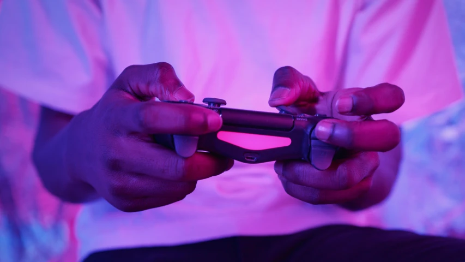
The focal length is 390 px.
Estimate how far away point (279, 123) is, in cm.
29.9
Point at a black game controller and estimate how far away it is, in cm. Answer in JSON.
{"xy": [257, 136], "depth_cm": 30.1}
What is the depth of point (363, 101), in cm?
31.9
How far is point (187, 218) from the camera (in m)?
0.443
